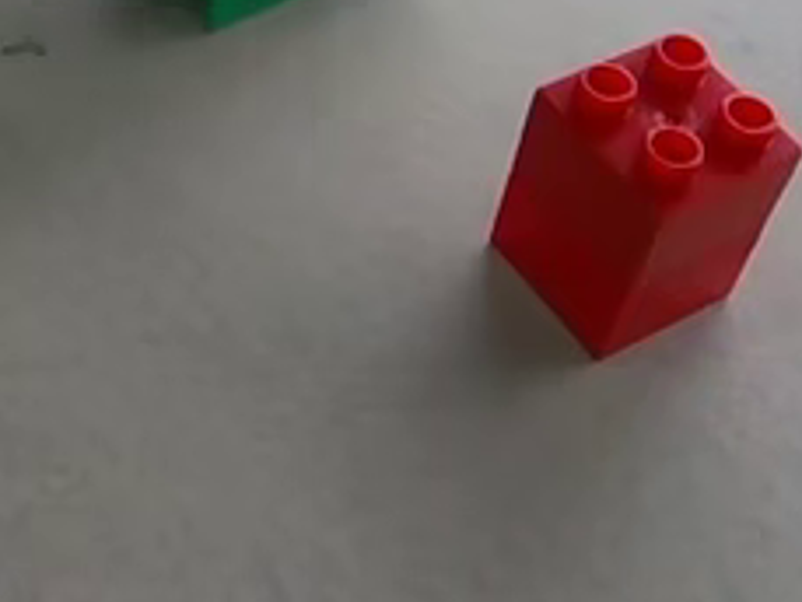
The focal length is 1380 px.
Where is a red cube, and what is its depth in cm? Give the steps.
Position in the image: (656, 166)
Edge pixels: (529, 285), (746, 91)
Size in the image = sqrt((746 - 529)^2 + (285 - 91)^2) = 291 px
True size ≈ 4.7 cm
Distance from the camera = focal length * true size / size in the image = 1380 * 4.7 / 291 = 22.3 cm
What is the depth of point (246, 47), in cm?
27.0
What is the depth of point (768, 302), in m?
0.237
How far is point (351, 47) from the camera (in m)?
0.272
